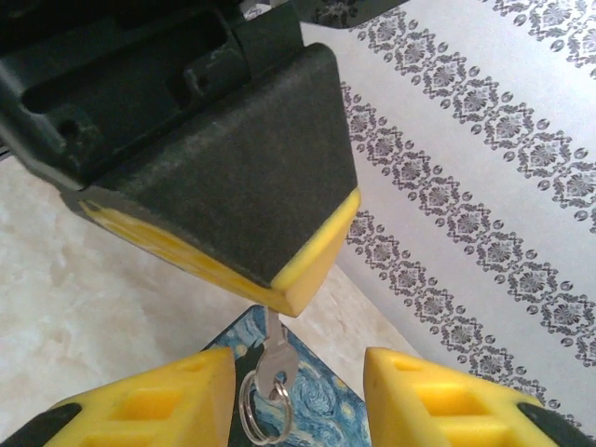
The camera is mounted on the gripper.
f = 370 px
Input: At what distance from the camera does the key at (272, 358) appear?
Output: Around 109 millimeters
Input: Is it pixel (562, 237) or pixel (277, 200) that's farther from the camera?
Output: Pixel (562, 237)
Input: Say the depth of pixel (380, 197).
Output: Around 618 millimeters
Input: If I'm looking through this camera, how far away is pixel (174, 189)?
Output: Around 59 millimeters
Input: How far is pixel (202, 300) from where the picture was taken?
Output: Around 414 millimeters
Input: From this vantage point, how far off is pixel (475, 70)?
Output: Around 525 millimeters
